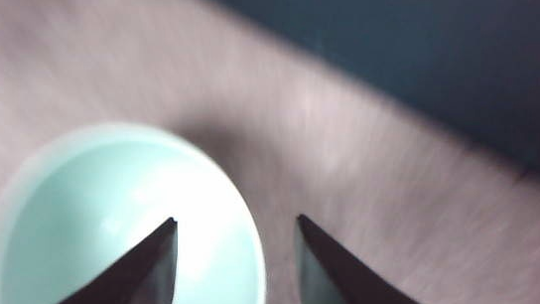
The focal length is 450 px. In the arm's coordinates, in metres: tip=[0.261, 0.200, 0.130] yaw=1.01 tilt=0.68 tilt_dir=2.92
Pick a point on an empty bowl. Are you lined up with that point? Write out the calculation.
Empty bowl: pixel (117, 233)
Where the gripper would land if it went straight down: (289, 239)
Error right in the image ≈ -0.090 m
Error up in the image ≈ 0.002 m
Image right, in the arm's axes = (cos(yaw), sin(yaw)) = (cos(1.01), sin(1.01)) = (0.532, 0.847)
Image up, in the arm's axes = (-sin(yaw), cos(yaw)) = (-0.847, 0.532)
Move = error right × image right + error up × image up = -0.090 × (0.532, 0.847) + 0.002 × (-0.847, 0.532) = (-0.050, -0.075) m
New position = tip + move = (0.261, 0.200) + (-0.050, -0.075) = (0.211, 0.125) m
Distance to move = √((-0.050)² + (-0.075)²) = 0.090 m
Lined up (within 0.02 m)? 0.090 ≥ 0.02, so no
